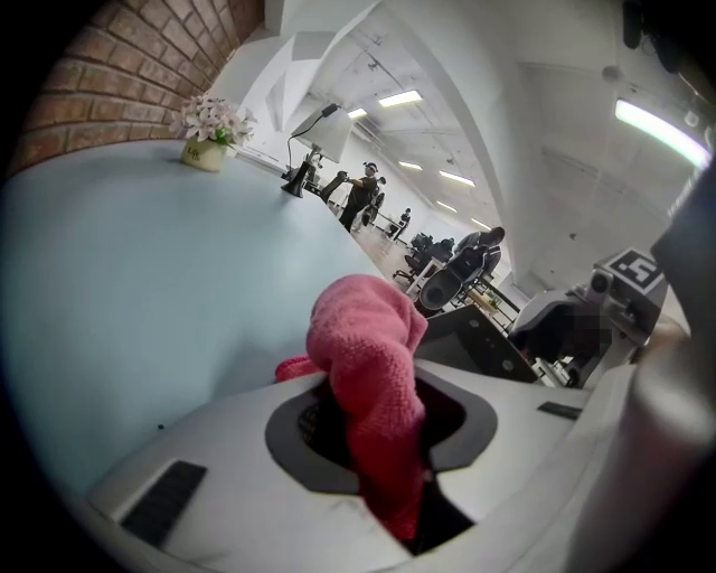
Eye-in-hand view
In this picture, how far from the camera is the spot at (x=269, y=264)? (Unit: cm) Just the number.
19.7
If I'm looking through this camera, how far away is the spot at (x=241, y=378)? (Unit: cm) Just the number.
8.6
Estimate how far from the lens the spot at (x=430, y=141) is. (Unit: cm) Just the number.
319.8
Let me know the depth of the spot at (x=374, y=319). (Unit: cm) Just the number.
8.5
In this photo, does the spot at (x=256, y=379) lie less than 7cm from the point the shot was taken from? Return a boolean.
false
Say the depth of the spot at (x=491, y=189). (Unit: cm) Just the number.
192.7
